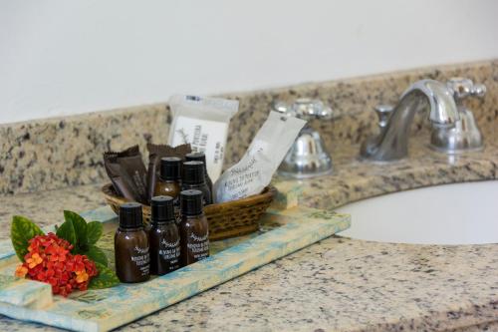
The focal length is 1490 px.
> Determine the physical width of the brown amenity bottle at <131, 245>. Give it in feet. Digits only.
0.1
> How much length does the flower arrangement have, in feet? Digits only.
0.3
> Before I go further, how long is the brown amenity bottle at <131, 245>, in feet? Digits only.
0.2
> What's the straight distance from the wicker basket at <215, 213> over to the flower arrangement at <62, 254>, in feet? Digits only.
0.6
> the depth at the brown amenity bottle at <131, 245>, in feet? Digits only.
4.1
